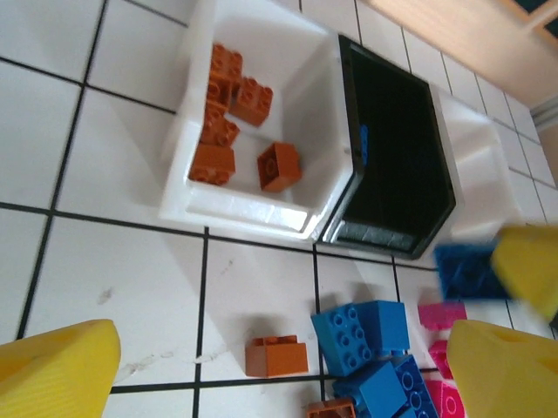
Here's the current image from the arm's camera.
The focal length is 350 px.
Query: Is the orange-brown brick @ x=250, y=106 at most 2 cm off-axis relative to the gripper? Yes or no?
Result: no
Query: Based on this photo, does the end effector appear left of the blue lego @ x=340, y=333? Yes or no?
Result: yes
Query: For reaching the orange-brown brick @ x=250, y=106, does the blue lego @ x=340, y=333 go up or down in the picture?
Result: up
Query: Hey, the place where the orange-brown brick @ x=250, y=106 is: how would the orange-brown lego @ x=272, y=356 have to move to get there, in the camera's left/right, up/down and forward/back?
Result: left by 2.0 cm; up by 18.3 cm; forward by 7.7 cm
